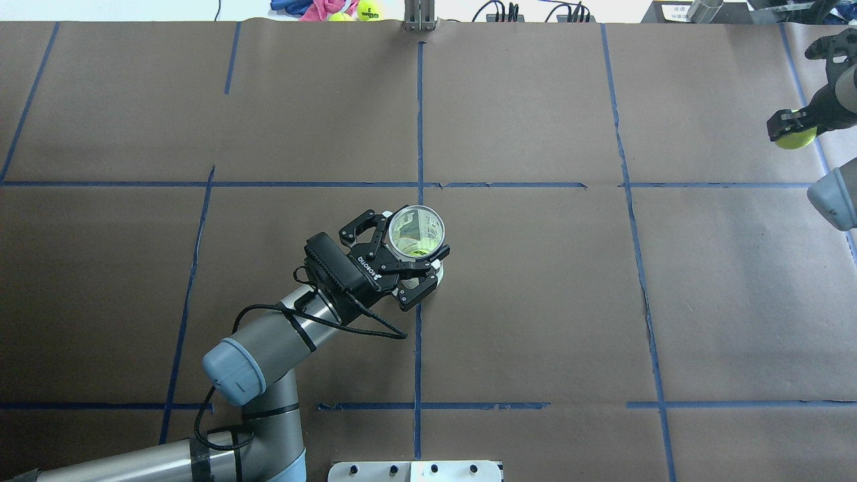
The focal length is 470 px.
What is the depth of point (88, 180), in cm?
89.4
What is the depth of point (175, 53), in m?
1.004
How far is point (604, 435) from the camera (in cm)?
74.1
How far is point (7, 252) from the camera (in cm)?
83.8
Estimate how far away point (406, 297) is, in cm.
59.8
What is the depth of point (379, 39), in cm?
102.4
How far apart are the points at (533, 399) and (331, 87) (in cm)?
72.3
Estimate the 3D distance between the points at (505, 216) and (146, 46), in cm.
85.8
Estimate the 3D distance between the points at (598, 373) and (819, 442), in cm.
35.4
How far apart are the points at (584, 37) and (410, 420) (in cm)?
86.8
